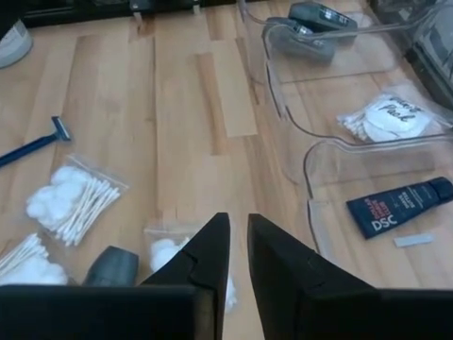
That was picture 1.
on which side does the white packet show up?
Right
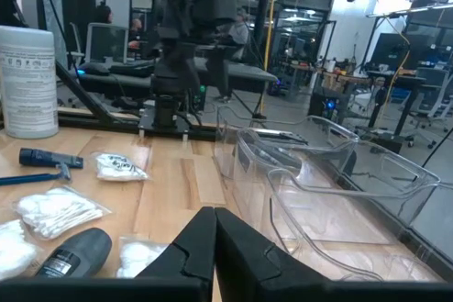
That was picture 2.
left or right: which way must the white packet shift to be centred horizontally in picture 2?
Right
